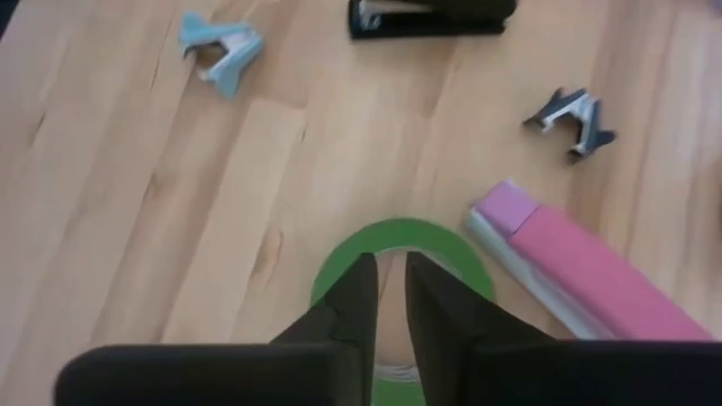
**Question:** What's the lateral misalignment of the green tape roll at pixel x=412, y=235 relative to the jaws? Answer in millimeters. Answer in JSON. Positive means left.
**Answer:** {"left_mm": -24}

**Question:** How far does the TCP still need to travel forward to reach the level of the pink stapler at pixel x=595, y=292? Answer in millimeters. Answer in JSON.
**Answer:** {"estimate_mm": 69}

**Question:** how far should the hand go to the side and up or down to be in front of the pink stapler at pixel x=595, y=292
Answer in millimeters. Answer in JSON. Use signs: + is left and up.
**Answer:** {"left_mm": -116, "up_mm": -56}

**Question:** How far forward is the green tape roll at pixel x=412, y=235, measured from the fingertips along where the gripper points? Answer in millimeters. Answer in JSON.
**Answer:** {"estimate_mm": 120}

